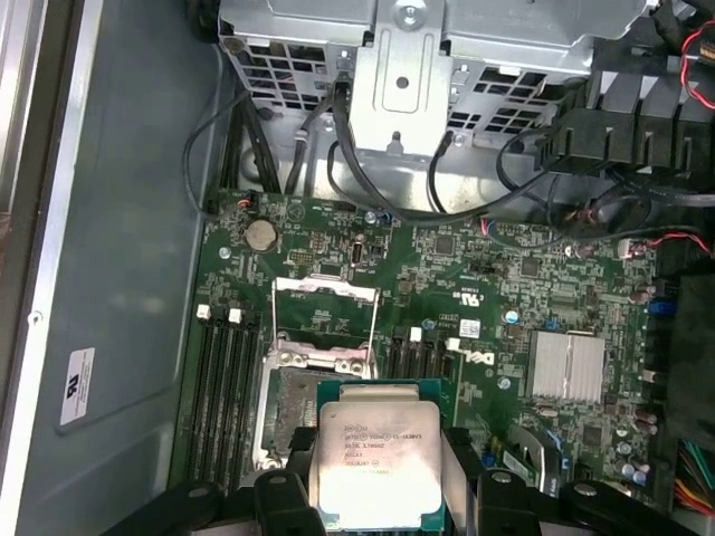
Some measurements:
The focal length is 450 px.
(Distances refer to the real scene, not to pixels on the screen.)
- pixel (x=348, y=306) → pixel (x=92, y=405) length: 0.154 meters.
- pixel (x=254, y=443) distance from viewpoint: 0.288 meters.
- camera-to-pixel (x=104, y=173) distance: 0.172 meters.
- pixel (x=348, y=306) depth value: 0.295 meters.
- larger camera distance pixel (x=409, y=300) or pixel (x=698, y=197): Pixel (x=409, y=300).
- camera depth of pixel (x=92, y=405): 0.196 meters.
- point-to-point distance pixel (x=409, y=300)–pixel (x=104, y=173): 0.191 meters.
- pixel (x=380, y=325) camera depth: 0.294 meters.
